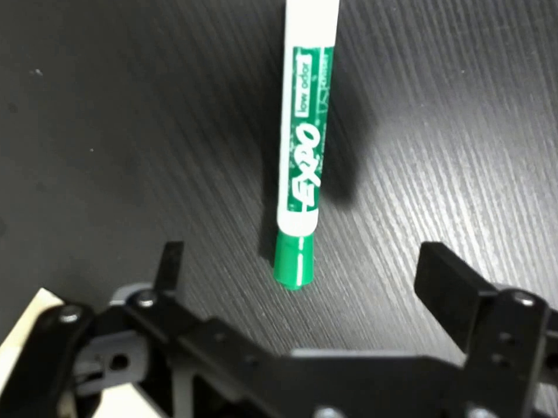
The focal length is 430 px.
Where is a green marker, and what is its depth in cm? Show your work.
Pixel: (306, 132)
Endpoints: (280, 142), (324, 144)
Size in pixels = √((324 - 280)² + (144 - 142)²) = 44 px
True size ≈ 1.7 cm
Distance from the camera = focal length · true size / size in pixels = 430 · 1.7 / 44 = 16.6 cm
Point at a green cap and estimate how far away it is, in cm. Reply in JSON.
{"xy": [295, 260], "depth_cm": 17.8}
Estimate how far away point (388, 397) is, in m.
0.084
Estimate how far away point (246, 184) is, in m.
0.184
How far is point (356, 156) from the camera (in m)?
0.179
